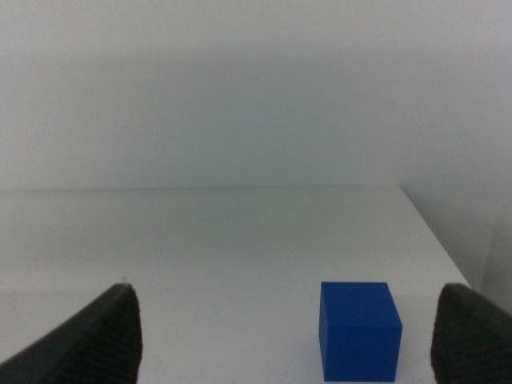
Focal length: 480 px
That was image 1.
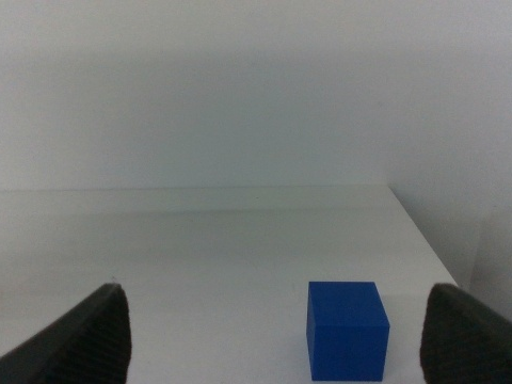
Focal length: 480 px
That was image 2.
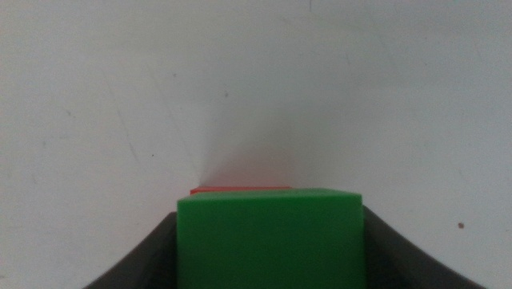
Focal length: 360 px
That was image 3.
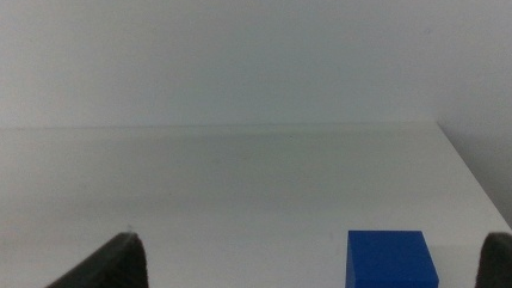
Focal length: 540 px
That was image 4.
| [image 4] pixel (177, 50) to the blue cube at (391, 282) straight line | 0.409 m. |
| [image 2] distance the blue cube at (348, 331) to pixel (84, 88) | 0.458 m. |
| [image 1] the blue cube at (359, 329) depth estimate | 0.311 m. |
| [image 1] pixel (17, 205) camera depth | 0.618 m. |
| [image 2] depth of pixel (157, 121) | 0.628 m. |
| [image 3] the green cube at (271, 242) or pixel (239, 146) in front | The green cube at (271, 242). |
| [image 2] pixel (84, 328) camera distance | 0.092 m. |
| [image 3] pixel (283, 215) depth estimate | 0.098 m. |
